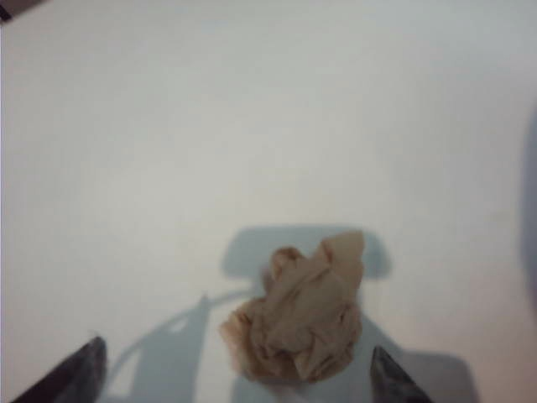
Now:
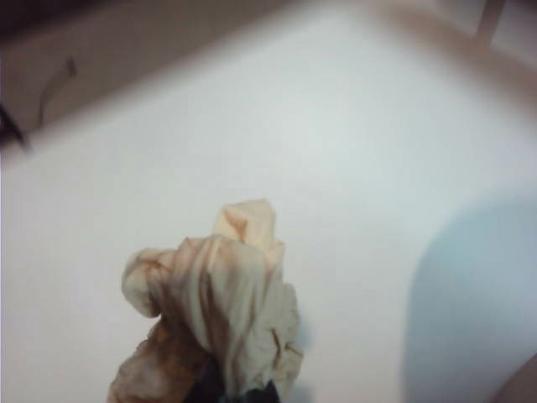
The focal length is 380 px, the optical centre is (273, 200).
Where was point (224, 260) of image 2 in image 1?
moved
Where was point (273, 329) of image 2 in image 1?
moved
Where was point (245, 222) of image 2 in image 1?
moved
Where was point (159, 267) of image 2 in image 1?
moved
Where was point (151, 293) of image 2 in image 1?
on the gripper
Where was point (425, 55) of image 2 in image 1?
out of view
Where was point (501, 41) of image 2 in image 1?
out of view
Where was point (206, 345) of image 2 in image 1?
on the gripper
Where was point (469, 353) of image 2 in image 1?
out of view
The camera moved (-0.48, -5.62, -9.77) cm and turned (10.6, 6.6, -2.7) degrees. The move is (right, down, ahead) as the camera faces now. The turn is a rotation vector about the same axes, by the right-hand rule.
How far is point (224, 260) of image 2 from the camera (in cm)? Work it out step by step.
In image 1: it moved, so can't triangulate
Depth by eye ~ 10.1 cm
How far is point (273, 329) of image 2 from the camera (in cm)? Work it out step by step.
In image 1: it moved, so can't triangulate
Depth by eye ~ 10.1 cm
